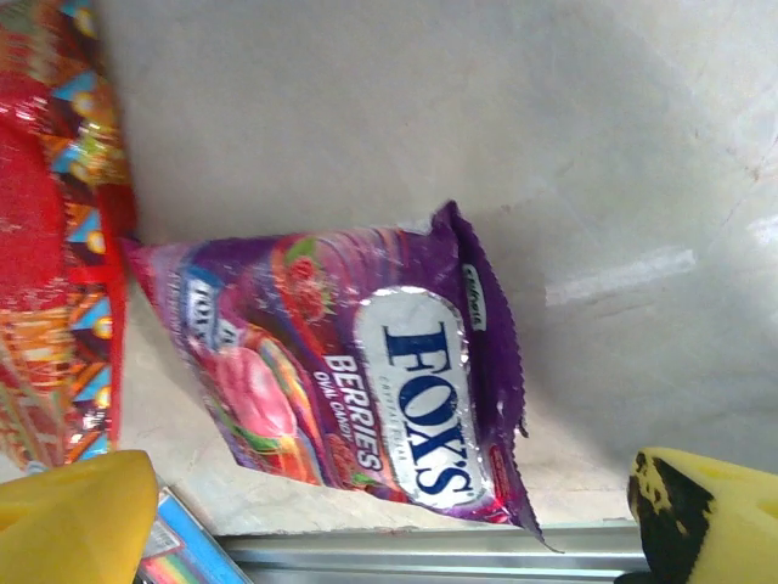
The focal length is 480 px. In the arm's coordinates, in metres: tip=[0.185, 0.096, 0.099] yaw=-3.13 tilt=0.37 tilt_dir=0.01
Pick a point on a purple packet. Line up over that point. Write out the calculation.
Purple packet: at (353, 353)
Where the gripper would land: (463, 325)
Gap right in the image ~ -0.034 m
Gap up in the image ~ -0.014 m
Image right, in the arm's axes = (cos(yaw), sin(yaw)) = (cos(-3.13), sin(-3.13)) = (-1.000, -0.012)
Image up, in the arm's axes = (-sin(yaw), cos(yaw)) = (0.012, -1.000)
Move = gap right * image right + gap up * image up = -0.034 * (-1.000, -0.012) + (-0.014) * (0.012, -1.000) = (0.034, 0.014) m
Target = tip + move = (0.185, 0.096) + (0.034, 0.014) = (0.219, 0.110) m
Length of the move = sqrt(0.034**2 + 0.014**2) = 0.037 m
Lined up before the move (within 0.02 m)? 0.037 >= 0.02, so no
